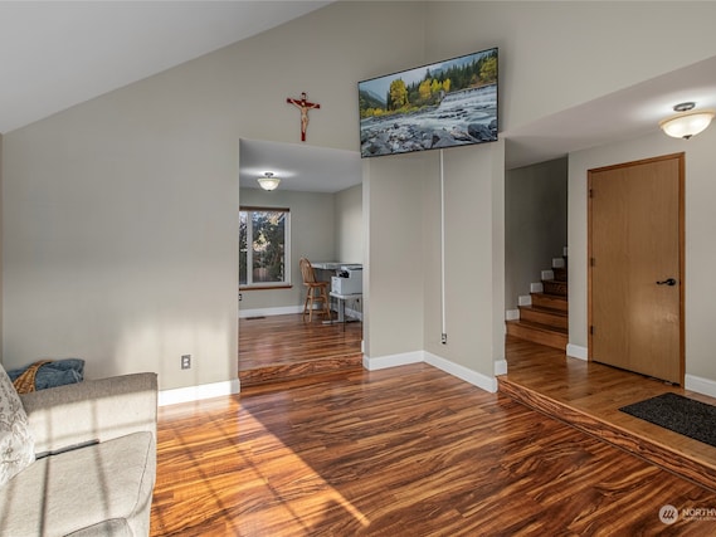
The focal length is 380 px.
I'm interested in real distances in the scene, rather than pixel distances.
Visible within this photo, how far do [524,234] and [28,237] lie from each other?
18.6 ft

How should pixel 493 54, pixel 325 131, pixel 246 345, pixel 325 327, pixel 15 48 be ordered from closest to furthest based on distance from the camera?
pixel 15 48 < pixel 493 54 < pixel 325 131 < pixel 246 345 < pixel 325 327

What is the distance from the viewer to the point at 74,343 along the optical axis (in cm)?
294

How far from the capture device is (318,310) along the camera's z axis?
7012 mm

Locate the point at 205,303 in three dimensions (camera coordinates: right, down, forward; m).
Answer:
(-1.38, 0.32, 3.36)

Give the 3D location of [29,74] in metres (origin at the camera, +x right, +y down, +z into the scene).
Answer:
(-1.97, -1.16, 2.21)

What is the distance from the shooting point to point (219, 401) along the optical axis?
331 centimetres

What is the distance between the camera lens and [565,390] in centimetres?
325

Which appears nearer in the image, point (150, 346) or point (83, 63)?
point (83, 63)

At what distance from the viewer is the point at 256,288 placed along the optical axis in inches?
264

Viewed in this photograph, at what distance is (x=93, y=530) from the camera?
1168 millimetres

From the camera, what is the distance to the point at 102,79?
2.75 metres

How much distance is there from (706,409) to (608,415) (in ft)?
2.79

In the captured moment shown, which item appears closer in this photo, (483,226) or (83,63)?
(83,63)

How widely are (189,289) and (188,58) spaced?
1.98m

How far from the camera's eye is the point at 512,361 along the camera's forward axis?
13.5 feet

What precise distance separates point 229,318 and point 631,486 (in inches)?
123

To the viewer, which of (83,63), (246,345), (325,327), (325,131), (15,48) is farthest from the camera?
(325,327)

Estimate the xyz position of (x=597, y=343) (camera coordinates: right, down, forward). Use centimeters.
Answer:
(258, 82, 413)

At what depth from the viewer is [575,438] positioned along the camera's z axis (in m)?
2.70

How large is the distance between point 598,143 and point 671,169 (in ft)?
2.24

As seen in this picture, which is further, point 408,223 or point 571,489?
point 408,223

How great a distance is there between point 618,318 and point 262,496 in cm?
378
